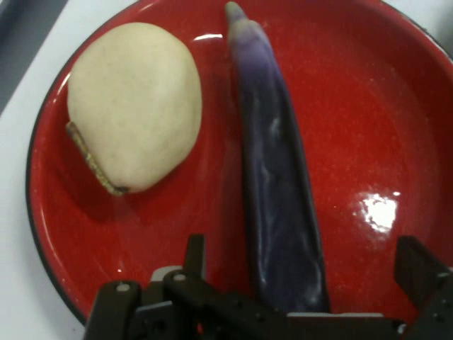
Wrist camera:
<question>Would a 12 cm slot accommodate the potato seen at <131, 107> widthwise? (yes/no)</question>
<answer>Yes</answer>
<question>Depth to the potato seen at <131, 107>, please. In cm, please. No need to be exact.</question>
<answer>21</answer>
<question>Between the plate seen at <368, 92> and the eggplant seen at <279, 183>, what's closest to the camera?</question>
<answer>eggplant</answer>
